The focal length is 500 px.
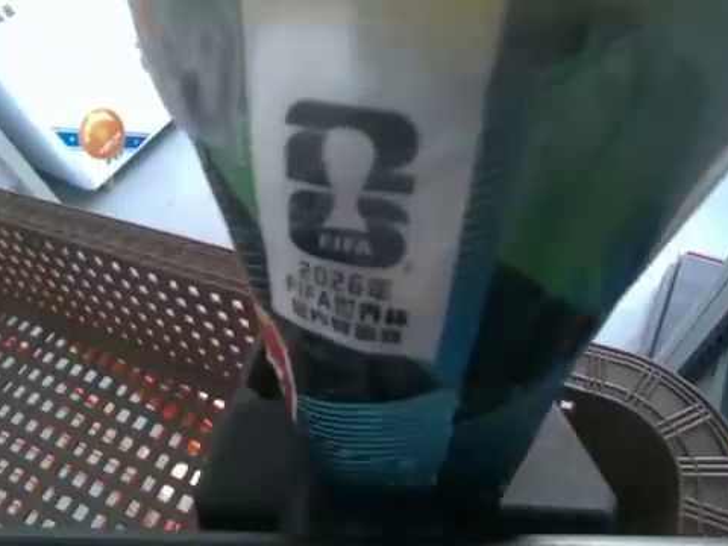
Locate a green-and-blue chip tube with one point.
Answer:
(364,228)

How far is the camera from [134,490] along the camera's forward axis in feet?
0.78

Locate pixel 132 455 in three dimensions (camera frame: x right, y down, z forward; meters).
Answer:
(-0.121, 0.095, 0.248)

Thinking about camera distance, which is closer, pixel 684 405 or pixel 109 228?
pixel 684 405

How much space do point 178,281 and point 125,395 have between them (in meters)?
0.10

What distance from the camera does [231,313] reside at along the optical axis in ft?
0.71

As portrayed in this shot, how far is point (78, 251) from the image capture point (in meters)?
0.24

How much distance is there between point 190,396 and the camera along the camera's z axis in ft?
0.87

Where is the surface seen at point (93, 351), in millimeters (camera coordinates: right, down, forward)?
(-164, 47, 286)

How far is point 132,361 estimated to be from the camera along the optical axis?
277 mm

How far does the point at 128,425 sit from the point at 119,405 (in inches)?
0.56

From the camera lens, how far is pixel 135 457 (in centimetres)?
24.7

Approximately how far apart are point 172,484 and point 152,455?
20 millimetres

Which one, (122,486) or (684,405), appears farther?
(122,486)

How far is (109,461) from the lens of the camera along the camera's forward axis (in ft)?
0.81

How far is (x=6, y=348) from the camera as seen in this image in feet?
0.96

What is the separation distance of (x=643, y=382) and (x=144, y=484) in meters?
0.23
